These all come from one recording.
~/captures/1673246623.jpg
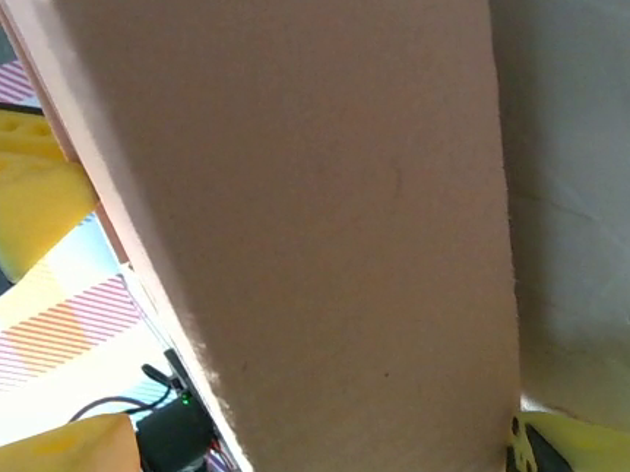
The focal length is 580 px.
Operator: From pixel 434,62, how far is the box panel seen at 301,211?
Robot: My estimate is 21 mm.
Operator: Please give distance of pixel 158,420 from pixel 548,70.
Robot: Approximately 537 mm.
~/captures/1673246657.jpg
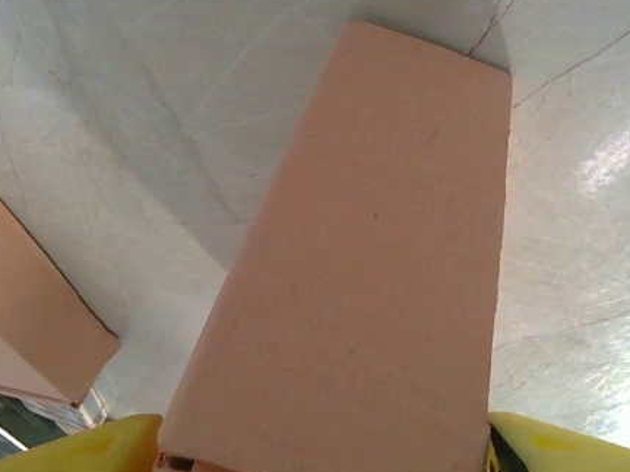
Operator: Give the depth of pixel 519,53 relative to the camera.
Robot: About 126 mm from the camera.
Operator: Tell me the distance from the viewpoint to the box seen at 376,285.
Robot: 90 mm.
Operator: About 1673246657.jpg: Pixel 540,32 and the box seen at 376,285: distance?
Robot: Approximately 71 mm.
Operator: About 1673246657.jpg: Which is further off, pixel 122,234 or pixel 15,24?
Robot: The more distant is pixel 122,234.
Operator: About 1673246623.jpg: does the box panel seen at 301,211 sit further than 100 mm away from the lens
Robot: no
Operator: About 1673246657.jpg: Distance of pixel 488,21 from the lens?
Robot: The camera is 123 mm from pixel 488,21.
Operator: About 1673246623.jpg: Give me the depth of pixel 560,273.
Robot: I'd say 84 mm.
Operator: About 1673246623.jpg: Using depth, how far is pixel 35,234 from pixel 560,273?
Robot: About 154 mm.
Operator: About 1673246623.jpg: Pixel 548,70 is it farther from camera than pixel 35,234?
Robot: no
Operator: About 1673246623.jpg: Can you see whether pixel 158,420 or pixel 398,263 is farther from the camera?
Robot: Pixel 158,420 is further away.
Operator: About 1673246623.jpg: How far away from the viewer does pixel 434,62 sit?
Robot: Roughly 61 mm.
